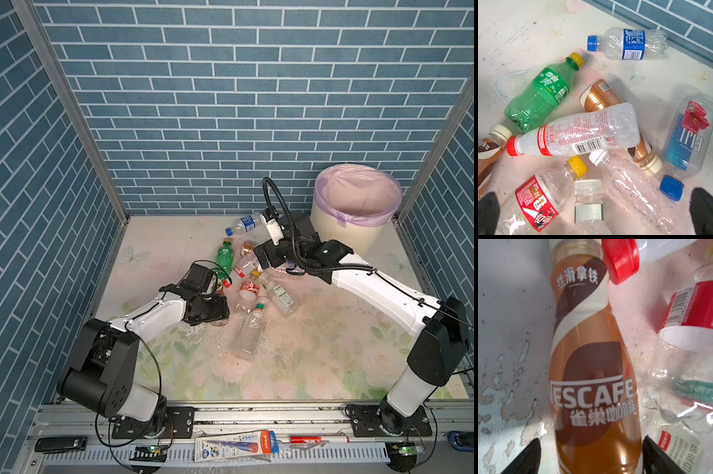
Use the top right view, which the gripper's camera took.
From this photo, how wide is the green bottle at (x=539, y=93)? 5.8 cm.
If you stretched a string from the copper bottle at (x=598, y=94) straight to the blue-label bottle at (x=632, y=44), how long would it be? 12.7 cm.
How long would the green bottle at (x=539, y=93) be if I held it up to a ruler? 15.8 cm.
